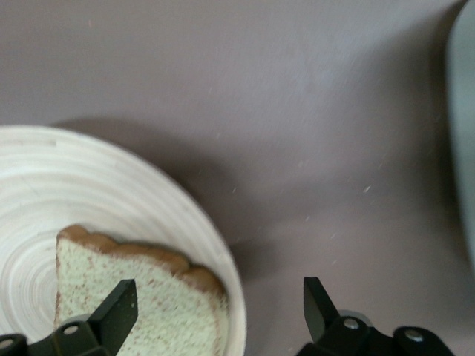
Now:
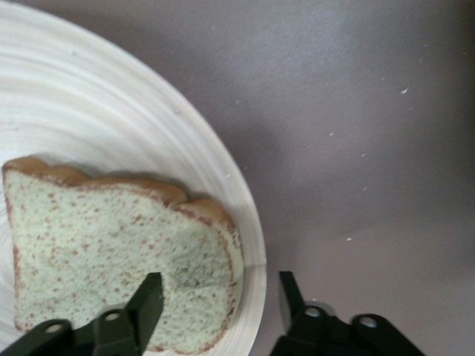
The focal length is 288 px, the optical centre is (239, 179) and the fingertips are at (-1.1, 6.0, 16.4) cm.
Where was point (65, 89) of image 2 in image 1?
[107, 183]
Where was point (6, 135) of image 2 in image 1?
[61, 209]
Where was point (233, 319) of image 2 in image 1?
out of view
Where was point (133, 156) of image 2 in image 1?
[151, 232]
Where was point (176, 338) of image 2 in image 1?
out of view
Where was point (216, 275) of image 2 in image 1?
[206, 330]
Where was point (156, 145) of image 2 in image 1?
[169, 227]
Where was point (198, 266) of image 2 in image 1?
[193, 322]
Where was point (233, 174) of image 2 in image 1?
[223, 254]
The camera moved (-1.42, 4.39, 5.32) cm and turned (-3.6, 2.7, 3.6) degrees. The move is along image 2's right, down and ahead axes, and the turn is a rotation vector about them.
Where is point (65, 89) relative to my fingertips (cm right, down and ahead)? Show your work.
Same point in image 1: (107, 183)
Lens distortion: small
Corrected for the turn = (107, 183) rotated by (3.6, -2.7, -3.6) degrees = (90, 174)
Shift in y = 174 - 89 = 85 px
Pixels from centre = 174 - 179 = -5 px
Depth = (focal length × move down - pixels from centre × move ahead) / shift = (288 × 4.39 - (-5) × 5.32) / 85 = (1264.32 - (-26.6)) / 85 = 1290.92 / 85 = 15.2 cm
Right of the camera = (x - centre x) × depth / focal length = (65 - 239) × 15.2 / 288 = -9.2 cm
Down from the camera = (y - centre y) × depth / focal length = (89 - 179) × 15.2 / 288 = -4.8 cm
From the fingertips = (right, down, depth) - fingertips = (-9.2, -4.8, 15.2) - (-1.1, 6.0, 16.4) = (-8.1, -10.8, -1.2) cm
Between the fingers? no
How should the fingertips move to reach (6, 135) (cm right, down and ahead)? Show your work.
Same point in image 1: (61, 209)
Lens distortion: small
Corrected for the turn = (61, 209) rotated by (3.6, -2.7, -3.6) degrees = (45, 203)
Shift in y = 203 - 135 = 68 px
Pixels from centre = 203 - 179 = 24 px
Depth = (focal length × move down - pixels from centre × move ahead) / shift = (288 × 4.39 - 24 × 5.32) / 68 = (1264.32 - 127.68) / 68 = 1136.64 / 68 = 16.7 cm
Right of the camera ≈ -13.7 cm
Down from the camera ≈ -2.6 cm
From the fingertips = (right, down, depth) - fingertips = (-13.7, -2.6, 16.7) - (-1.1, 6.0, 16.4) = (-12.6, -8.6, 0.3) cm
Between the fingers? no
